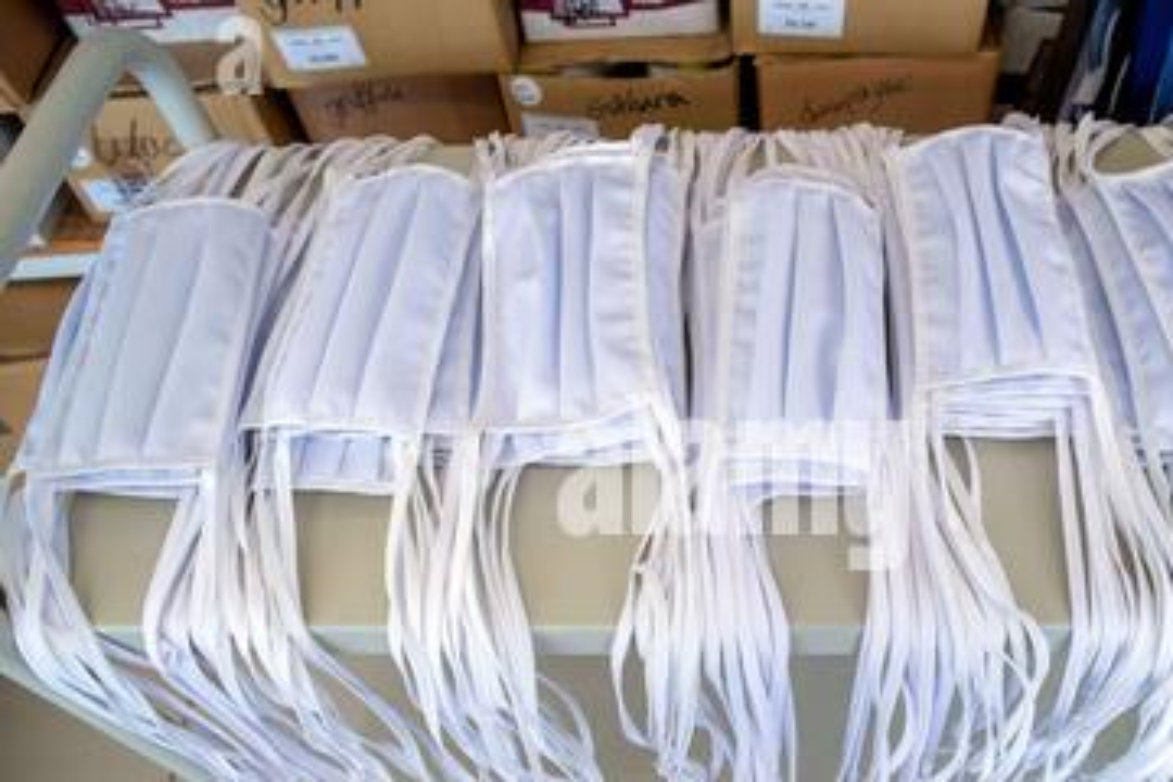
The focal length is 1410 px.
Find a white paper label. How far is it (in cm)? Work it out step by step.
Location: (320, 47)
Edge pixels: (275, 43), (363, 53)
Size in the image = √((363 - 275)² + (53 - 43)²) = 89 px
Physical size ≈ 8.2 cm
Depth = focal length · physical size / size in the image = 1410 · 8.2 / 89 = 129.9 cm
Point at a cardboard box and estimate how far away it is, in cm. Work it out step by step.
Location: (878, 92)
Edge pixels: (760, 96), (992, 89)
Size in the image = √((992 - 760)² + (96 - 89)²) = 232 px
Physical size ≈ 22.5 cm
Depth = focal length · physical size / size in the image = 1410 · 22.5 / 232 = 136.7 cm
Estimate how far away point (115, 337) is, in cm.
98.2
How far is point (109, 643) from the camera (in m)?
0.938
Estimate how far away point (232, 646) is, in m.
0.924
